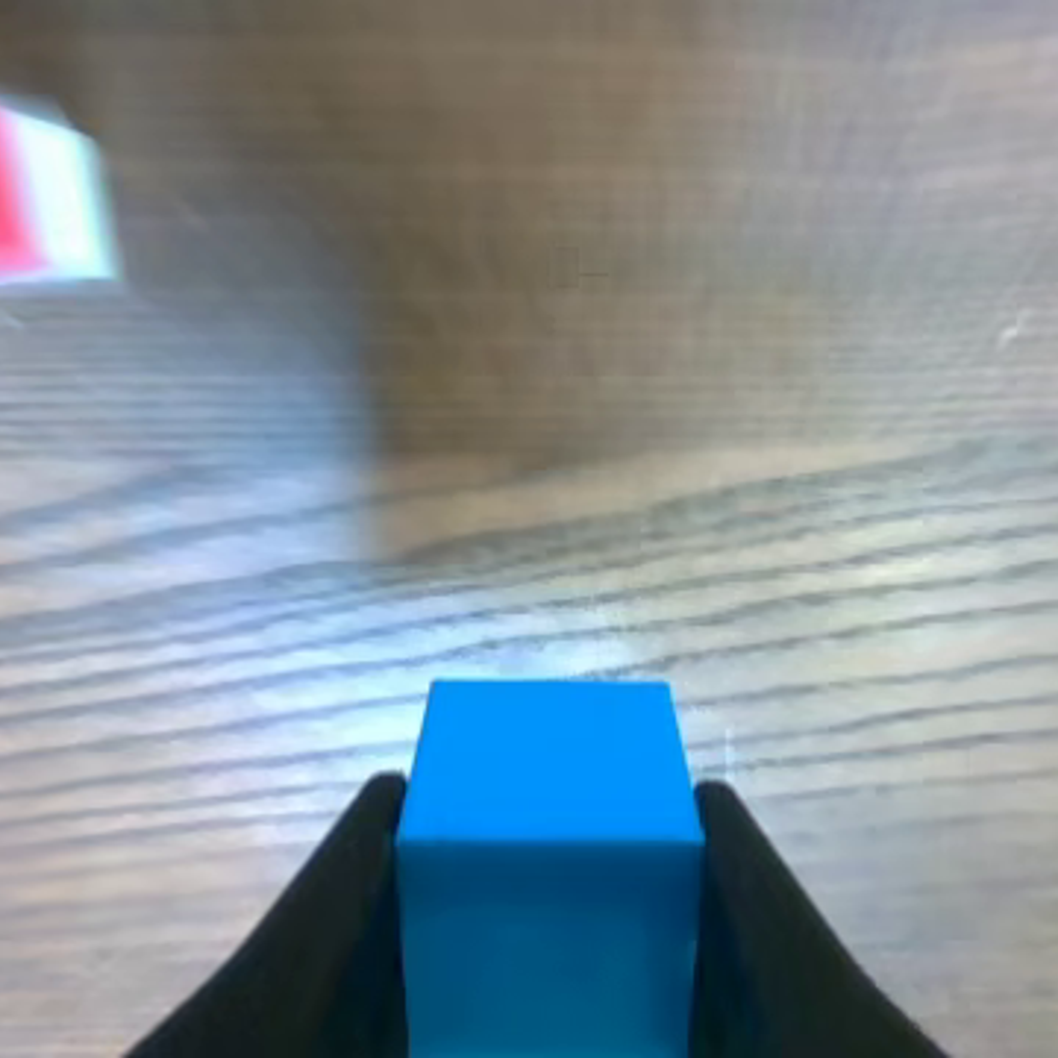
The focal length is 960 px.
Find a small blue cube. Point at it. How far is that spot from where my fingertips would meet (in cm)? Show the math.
Where the fingertips would meet: pixel (551, 824), depth ≈ 9.8 cm
Small blue cube: pixel (551, 836), depth ≈ 8.3 cm
Forward = object depth − fingertip depth = 8.3 − 9.8 = -1.5 cm
Right of the fingertips ≈ 0.0 cm
Down from the fingertips ≈ -0.3 cm
Distance = √(forward² + right² + down²) = √((-1.5)² + 0.0² + (-0.3)²) = 1.5 cm
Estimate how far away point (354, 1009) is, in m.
0.07
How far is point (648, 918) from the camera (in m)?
0.09
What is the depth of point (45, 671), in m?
0.17
